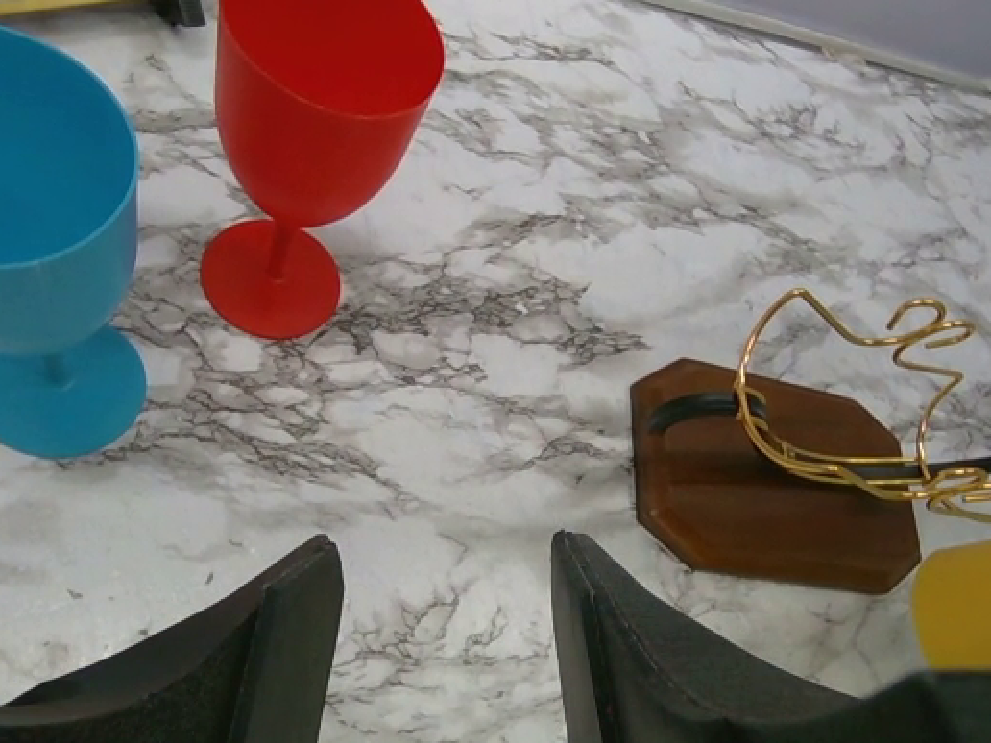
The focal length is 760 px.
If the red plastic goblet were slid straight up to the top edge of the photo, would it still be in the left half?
Yes.

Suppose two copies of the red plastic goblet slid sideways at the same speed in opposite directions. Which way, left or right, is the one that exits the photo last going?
Right.

